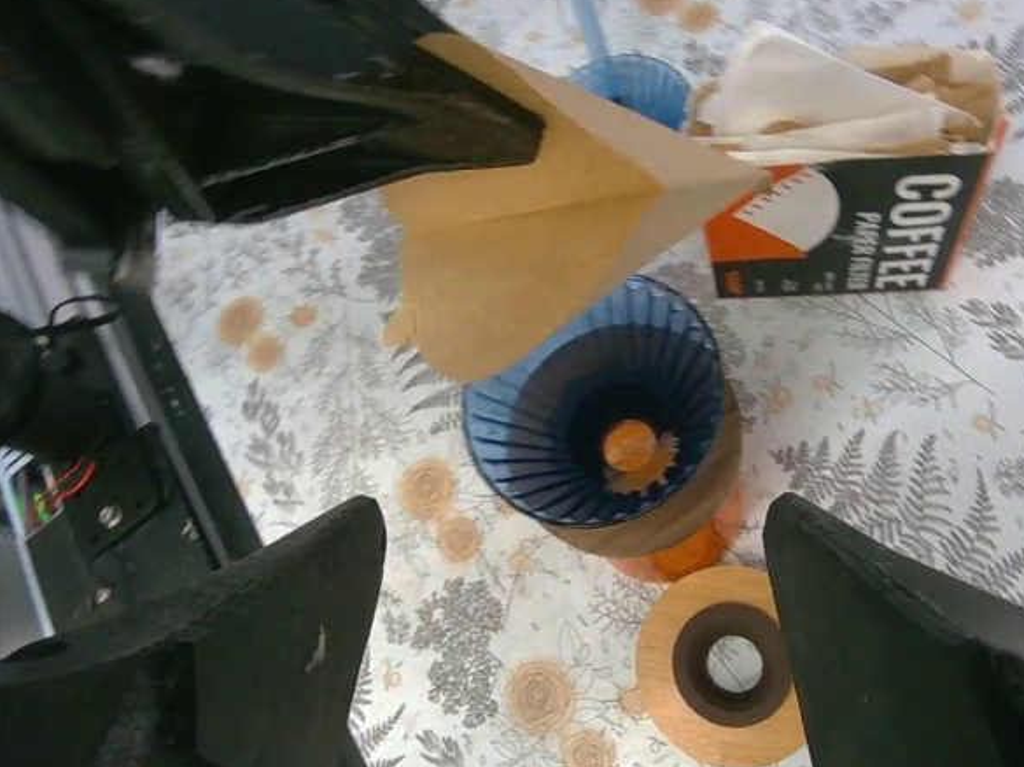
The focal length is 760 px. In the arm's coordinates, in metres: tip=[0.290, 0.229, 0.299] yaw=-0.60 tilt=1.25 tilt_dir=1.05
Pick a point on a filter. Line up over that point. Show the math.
Filter: at (615, 389)
Going straight down, the gripper lands at: (709, 632)
Gap right in the picture ≈ -0.022 m
Gap up in the picture ≈ 0.090 m
Picture right, in the arm's axes = (cos(yaw), sin(yaw)) = (cos(-0.60), sin(-0.60)) = (0.825, -0.565)
Picture up, in the arm's axes = (-sin(yaw), cos(yaw)) = (0.565, 0.825)
Move = gap right × picture right + gap up × picture up = -0.022 × (0.825, -0.565) + 0.090 × (0.565, 0.825) = (0.033, 0.087) m
Goal = tip + move = (0.290, 0.229) + (0.033, 0.087) = (0.323, 0.316) m
Distance to move = √(0.033² + 0.087²) = 0.093 m
Lined up before moving (within 0.02 m)? 0.093 ≥ 0.02, so no
